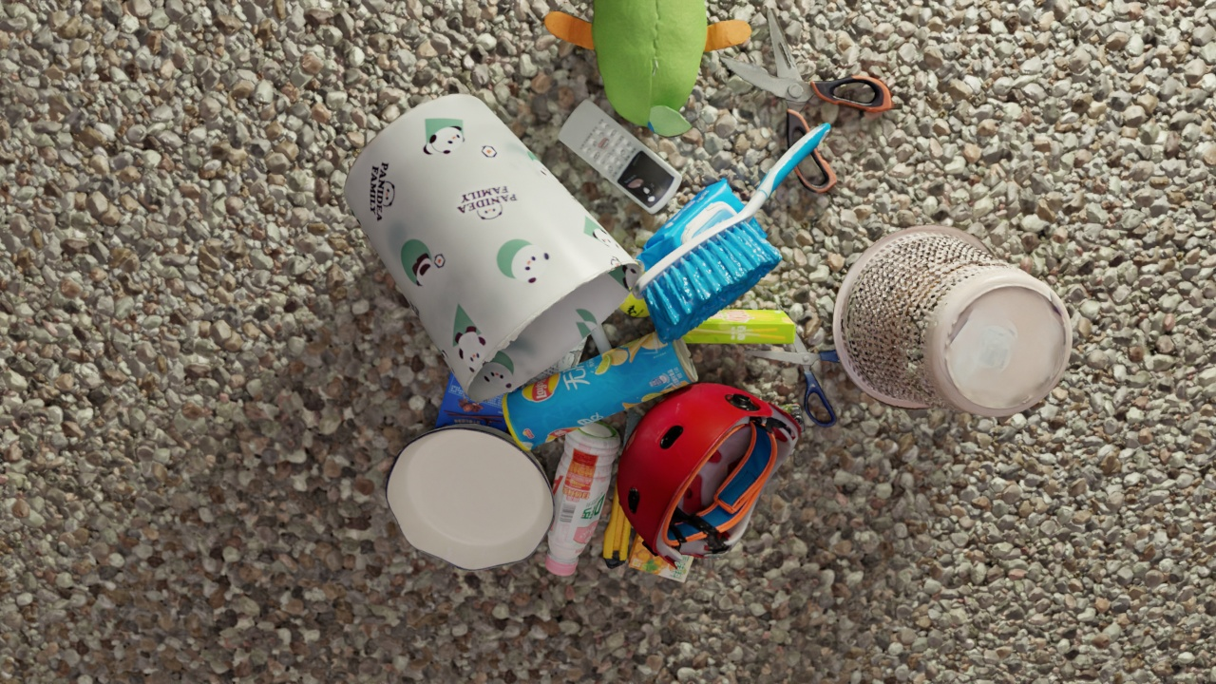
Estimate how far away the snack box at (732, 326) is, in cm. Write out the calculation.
Opposite edges: (683, 336), (794, 336)
Real span across the view ≈ 13.0 cm
Apparent span = 794 - 683 = 111 px
Focal length ≈ 870 px
Depth = focal length * real span / apparent span = 870 * 13.0 / 111 = 101.9 cm
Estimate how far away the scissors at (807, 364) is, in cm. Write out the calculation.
Opposite edges: (758, 349), (830, 426)
Real span across the view ≈ 13.0 cm
Apparent span = sqrt((830 - 758)^2 + (426 - 349)^2) = 105 px
Depth = focal length * real span / apparent span = 870 * 13.0 / 105 = 107.7 cm
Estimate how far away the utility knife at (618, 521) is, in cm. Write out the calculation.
Opposite edges: (635, 407), (615, 567)
Real span across the view ≈ 20.5 cm
Apparent span = sqrt((635 - 615)^2 + (567 - 407)^2) = 161 px
Depth = focal length * real span / apparent span = 870 * 20.5 / 161 = 110.8 cm
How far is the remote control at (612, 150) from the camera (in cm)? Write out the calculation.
Opposite edges: (569, 115), (670, 198)
Real span across the view ≈ 15.2 cm
Apparent span = sqrt((670 - 569)^2 + (198 - 115)^2) = 131 px
Depth = focal length * real span / apparent span = 870 * 15.2 / 131 = 100.9 cm
